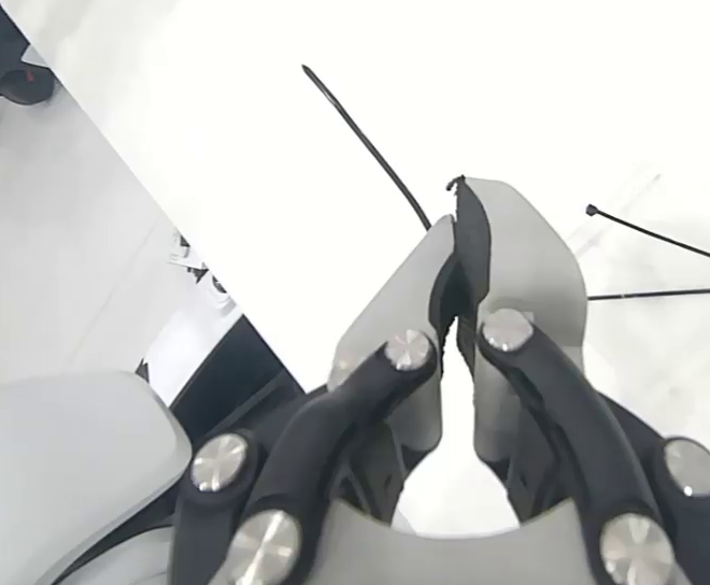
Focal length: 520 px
Question: Can you see whether the spot at pixel (52, 194) or the spot at pixel (551, 53) is farther from the camera?
Answer: spot at pixel (52, 194)

Question: Compare the depth of the spot at pixel (110, 348) and the spot at pixel (470, 33). Which is farther?
Answer: spot at pixel (110, 348)

Question: quick q: the spot at pixel (55, 447) under 320 millimetres from the cam? Reply YES or NO.
Answer: NO.

Question: How far into the scene is the spot at pixel (503, 10), counting from the camera? [mm] Roughly is fine. Just the number.
Answer: 271

Question: Roughly how far is the spot at pixel (110, 348) from the spot at pixel (55, 447) in the actual scene? [mm] Roughly is fine. Just the number.
Answer: 1349

Question: Please tell me the depth of the spot at pixel (15, 166) as seen from the camera. [mm] Roughly is fine. Just the number.
Answer: 2098

Question: What is the true 3D distance from the spot at pixel (52, 194) to the spot at pixel (470, 33)? [mm] Roughly is fine. Just the number.
Answer: 2018

